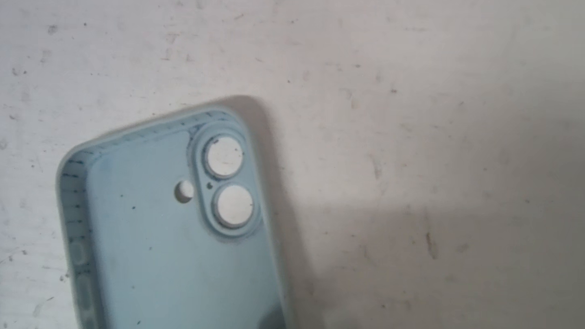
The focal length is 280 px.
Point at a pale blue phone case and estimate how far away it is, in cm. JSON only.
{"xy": [177, 281], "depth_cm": 10.3}
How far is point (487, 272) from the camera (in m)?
0.096
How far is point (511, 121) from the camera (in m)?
0.097
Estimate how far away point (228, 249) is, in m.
0.102
